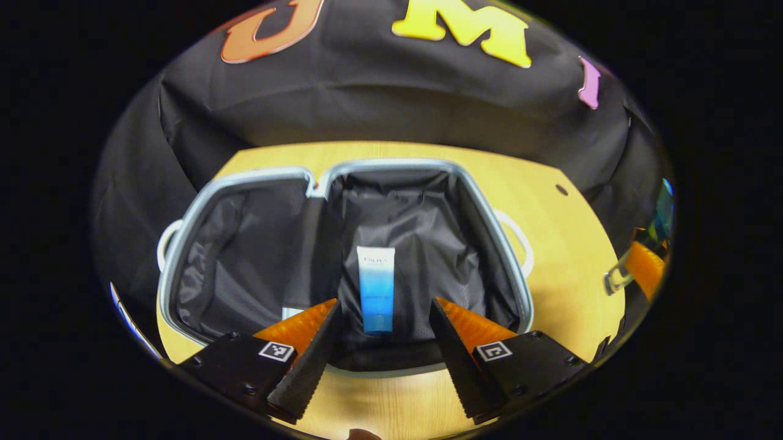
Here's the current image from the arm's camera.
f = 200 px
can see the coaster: No
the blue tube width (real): 1.5 inches
